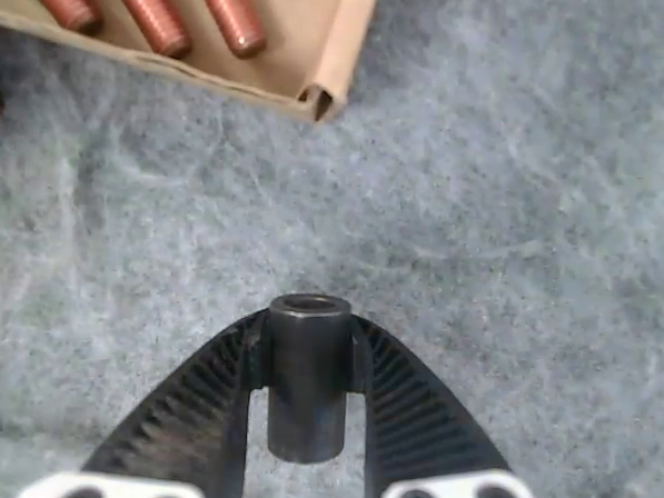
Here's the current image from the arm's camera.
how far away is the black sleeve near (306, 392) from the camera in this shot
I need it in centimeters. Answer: 10.9 centimeters
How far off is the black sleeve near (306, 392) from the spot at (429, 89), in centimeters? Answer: 8.1 centimeters
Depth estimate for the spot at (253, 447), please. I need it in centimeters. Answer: 13.1 centimeters
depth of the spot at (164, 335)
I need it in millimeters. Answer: 128 millimeters
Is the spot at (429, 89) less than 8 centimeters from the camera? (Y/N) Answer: N
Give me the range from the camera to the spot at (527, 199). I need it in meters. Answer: 0.129 meters
